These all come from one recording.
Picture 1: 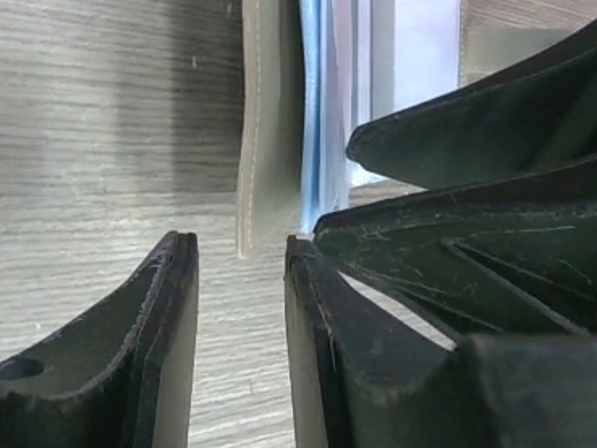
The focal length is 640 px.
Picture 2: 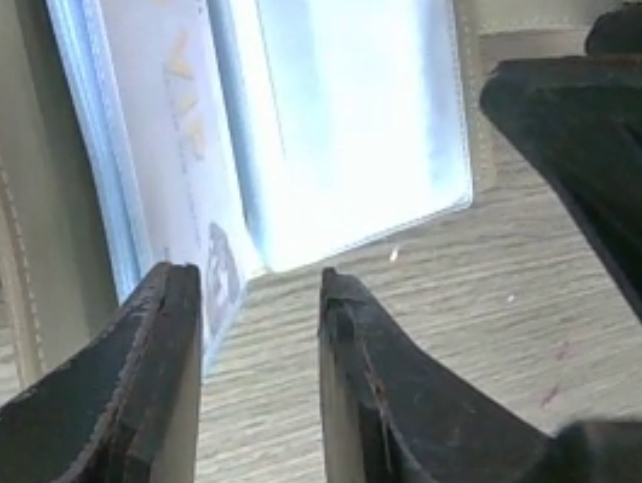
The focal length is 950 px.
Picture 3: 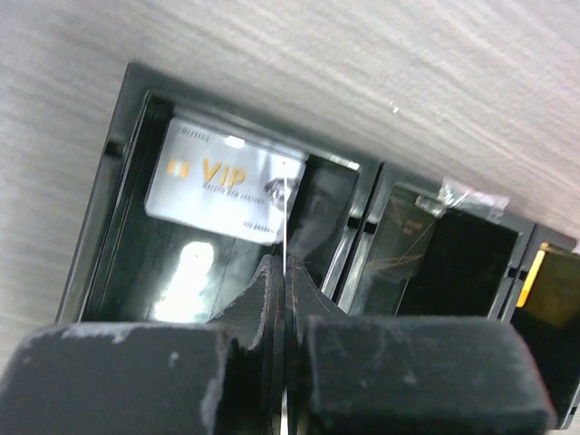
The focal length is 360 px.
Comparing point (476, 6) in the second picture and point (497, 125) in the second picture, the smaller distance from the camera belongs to point (497, 125) in the second picture.
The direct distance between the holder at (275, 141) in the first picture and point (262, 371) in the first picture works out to 4.3 in.
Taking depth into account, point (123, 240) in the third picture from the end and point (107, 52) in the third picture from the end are 2.5 in apart.
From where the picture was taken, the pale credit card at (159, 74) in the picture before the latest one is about 7.2 in away.
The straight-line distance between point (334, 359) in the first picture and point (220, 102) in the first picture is 6.3 in.
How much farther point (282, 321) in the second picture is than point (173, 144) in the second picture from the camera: 2.4 in.
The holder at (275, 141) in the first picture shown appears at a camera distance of 8.1 in.
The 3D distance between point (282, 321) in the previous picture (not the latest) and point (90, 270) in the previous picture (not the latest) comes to 2.2 in.
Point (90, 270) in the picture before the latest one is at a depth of 8.5 in.
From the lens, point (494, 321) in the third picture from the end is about 6.8 in away.
